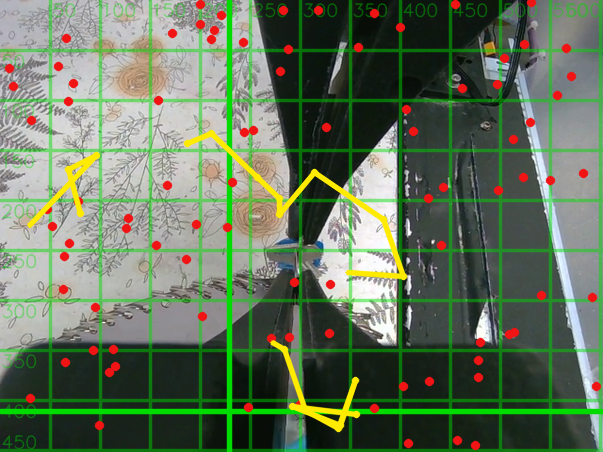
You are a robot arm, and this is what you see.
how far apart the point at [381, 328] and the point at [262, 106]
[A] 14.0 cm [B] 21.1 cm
[B] 21.1 cm
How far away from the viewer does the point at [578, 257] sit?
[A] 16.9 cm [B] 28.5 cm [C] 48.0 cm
[B] 28.5 cm
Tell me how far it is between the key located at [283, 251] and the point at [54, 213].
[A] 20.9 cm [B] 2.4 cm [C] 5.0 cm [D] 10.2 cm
[A] 20.9 cm
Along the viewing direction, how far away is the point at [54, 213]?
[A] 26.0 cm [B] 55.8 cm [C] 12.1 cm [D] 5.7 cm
[A] 26.0 cm
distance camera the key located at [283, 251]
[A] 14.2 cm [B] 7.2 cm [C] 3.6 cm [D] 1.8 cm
[A] 14.2 cm
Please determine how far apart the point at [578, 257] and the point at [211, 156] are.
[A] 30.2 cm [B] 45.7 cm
[A] 30.2 cm
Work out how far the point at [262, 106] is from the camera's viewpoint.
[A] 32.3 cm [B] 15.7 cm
[A] 32.3 cm
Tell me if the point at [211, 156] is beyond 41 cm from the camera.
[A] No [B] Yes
[A] No
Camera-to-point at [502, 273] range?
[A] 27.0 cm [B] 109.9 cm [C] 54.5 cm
[A] 27.0 cm
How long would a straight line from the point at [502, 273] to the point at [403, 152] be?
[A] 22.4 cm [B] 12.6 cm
[B] 12.6 cm
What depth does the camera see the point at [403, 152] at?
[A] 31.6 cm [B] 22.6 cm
[A] 31.6 cm
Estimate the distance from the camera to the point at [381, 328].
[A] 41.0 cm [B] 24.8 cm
[B] 24.8 cm
